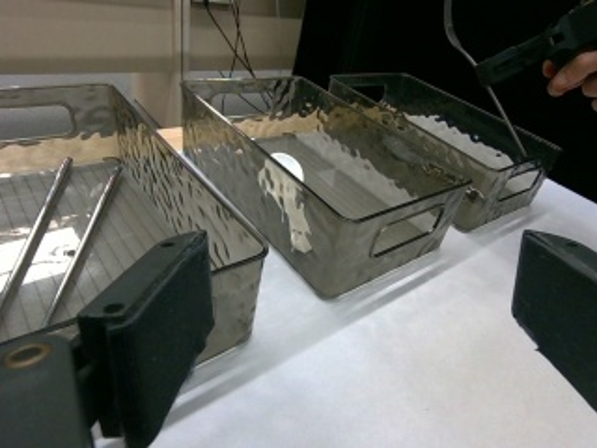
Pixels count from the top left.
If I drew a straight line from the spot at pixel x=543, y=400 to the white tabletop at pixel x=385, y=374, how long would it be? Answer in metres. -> 0.111
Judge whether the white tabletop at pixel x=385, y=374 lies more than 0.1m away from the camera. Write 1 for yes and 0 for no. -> 1
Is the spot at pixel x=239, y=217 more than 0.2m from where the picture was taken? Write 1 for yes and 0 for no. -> 1
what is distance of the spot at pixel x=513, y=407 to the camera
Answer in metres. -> 0.252
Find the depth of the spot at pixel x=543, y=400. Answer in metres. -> 0.259
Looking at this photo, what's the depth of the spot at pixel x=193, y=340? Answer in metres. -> 0.092
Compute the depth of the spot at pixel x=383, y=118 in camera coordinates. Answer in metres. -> 0.461
